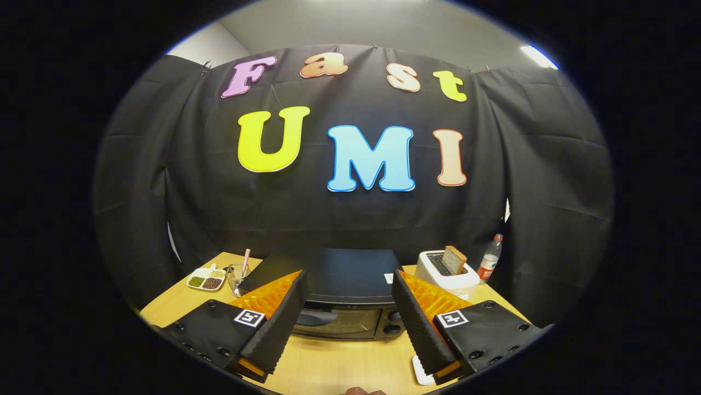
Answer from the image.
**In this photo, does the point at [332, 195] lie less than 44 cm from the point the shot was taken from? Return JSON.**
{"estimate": false}

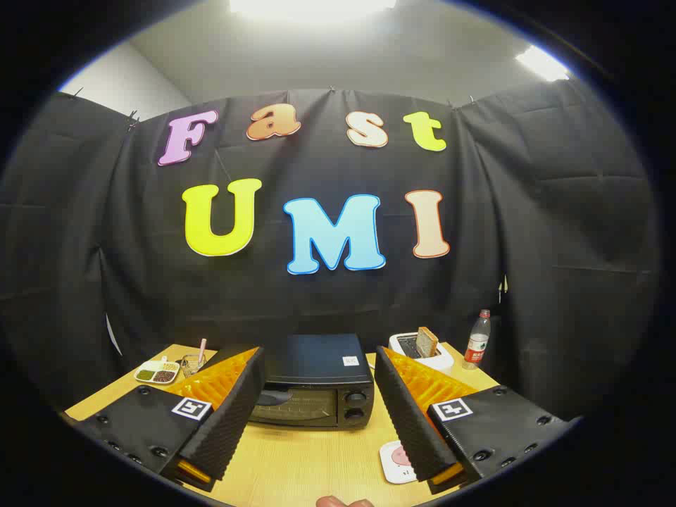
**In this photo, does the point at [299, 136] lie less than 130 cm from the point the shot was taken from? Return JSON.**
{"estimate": true}

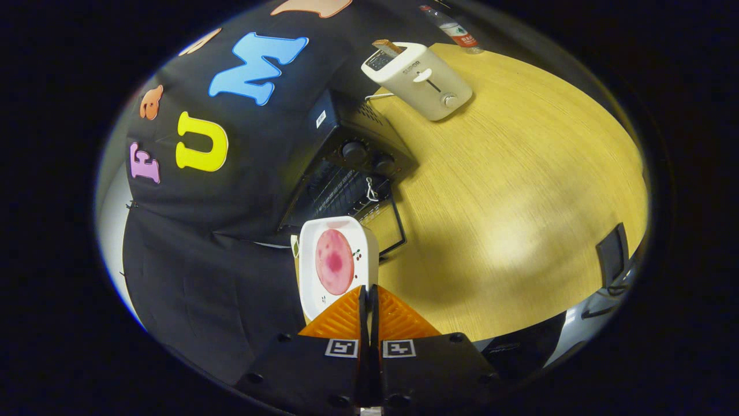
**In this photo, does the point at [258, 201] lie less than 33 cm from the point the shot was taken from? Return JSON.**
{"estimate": false}

